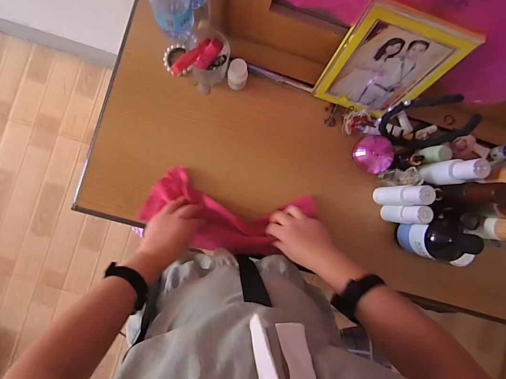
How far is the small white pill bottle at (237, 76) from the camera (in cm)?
57.7
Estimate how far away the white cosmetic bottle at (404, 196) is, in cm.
55.7
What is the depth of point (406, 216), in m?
0.551
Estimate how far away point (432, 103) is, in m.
0.522
